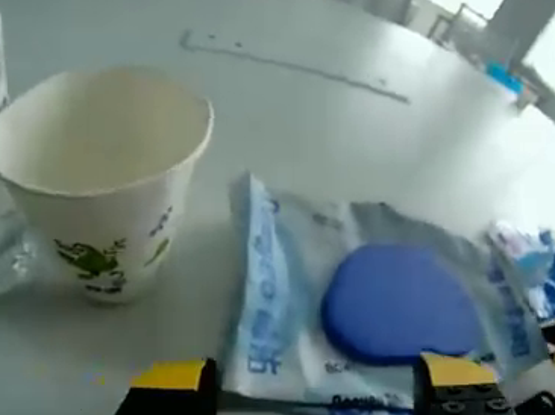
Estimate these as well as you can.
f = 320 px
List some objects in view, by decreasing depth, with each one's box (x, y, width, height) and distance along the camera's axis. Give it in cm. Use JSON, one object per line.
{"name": "white chair", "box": [428, 5, 60, 51], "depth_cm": 137.5}
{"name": "blue oval object", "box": [321, 244, 161, 121], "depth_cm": 15.9}

